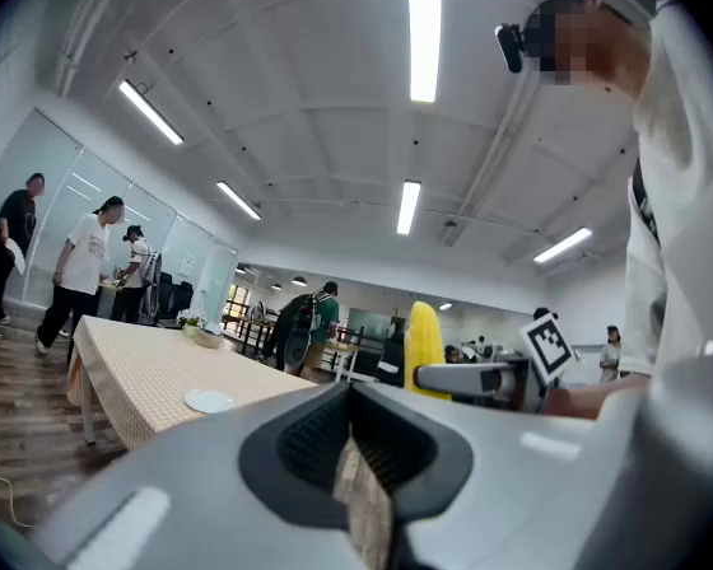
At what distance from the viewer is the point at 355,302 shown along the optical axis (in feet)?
18.683

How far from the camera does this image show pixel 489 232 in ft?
11.801

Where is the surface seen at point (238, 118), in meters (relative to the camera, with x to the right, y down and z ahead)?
(-1.804, -2.636, 2.134)

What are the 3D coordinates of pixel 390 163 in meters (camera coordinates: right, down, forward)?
(0.560, -1.952, 2.780)

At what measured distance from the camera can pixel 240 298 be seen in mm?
5709

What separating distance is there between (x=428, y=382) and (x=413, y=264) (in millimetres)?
4282

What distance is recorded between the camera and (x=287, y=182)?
3.714m

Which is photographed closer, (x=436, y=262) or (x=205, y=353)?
(x=205, y=353)

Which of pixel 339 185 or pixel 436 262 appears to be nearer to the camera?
pixel 339 185

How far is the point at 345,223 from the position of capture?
15.167 ft

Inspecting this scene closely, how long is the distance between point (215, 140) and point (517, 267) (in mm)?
6688

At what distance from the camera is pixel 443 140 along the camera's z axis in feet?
7.155

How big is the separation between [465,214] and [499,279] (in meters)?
1.871

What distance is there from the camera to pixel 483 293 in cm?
390.8

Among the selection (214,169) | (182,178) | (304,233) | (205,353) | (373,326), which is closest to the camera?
(205,353)

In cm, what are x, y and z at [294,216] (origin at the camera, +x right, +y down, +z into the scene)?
(-165.7, -185.8, 487.9)

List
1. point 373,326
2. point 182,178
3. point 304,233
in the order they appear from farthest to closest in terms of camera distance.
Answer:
point 373,326, point 304,233, point 182,178

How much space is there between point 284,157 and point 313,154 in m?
0.623

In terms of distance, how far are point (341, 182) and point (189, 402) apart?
392.6cm

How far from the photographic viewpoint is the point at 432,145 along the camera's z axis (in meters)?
2.317

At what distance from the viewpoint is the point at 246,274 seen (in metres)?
5.844

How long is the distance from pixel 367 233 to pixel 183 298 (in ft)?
13.927

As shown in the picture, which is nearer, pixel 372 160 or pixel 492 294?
pixel 372 160
